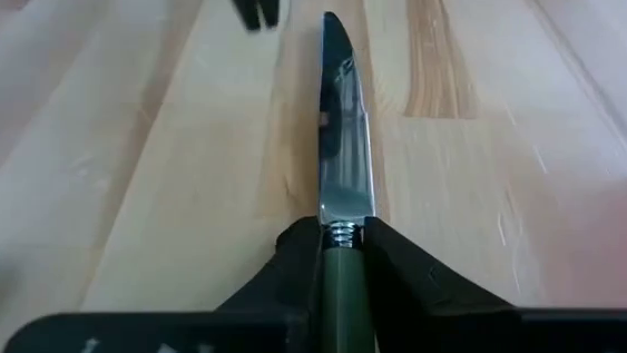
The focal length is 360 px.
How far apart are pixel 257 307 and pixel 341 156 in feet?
0.210

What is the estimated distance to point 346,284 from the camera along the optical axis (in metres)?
0.088

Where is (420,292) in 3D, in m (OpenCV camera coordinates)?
(0.019, 0.021, 0.065)

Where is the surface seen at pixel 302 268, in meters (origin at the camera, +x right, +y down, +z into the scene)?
(-0.002, 0.018, 0.073)

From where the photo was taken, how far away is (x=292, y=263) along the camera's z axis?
7.5cm

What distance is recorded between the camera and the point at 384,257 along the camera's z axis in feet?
0.270

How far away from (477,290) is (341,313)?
3.2 cm

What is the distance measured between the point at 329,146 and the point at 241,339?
0.085m

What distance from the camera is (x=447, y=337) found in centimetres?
5.5

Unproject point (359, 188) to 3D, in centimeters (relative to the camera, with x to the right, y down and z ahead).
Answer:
(1.4, 0.4, 10.8)

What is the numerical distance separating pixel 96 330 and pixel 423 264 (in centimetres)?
6.1

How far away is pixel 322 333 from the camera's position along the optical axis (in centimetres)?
8.5

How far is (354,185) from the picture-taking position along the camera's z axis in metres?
0.109

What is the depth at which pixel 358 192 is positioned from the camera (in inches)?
4.24

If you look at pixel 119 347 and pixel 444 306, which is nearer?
pixel 119 347

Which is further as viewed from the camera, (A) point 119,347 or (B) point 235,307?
(B) point 235,307

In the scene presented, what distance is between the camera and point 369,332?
8.3 centimetres

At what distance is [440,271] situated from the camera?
0.243 feet
